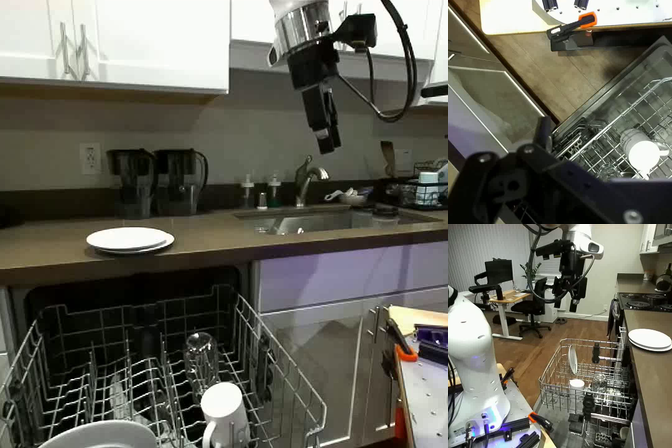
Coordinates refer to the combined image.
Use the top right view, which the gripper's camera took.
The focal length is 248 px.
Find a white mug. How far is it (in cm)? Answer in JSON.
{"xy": [644, 154], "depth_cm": 64.6}
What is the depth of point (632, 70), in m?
1.18
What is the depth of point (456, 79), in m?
0.74
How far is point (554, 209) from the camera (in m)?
0.10
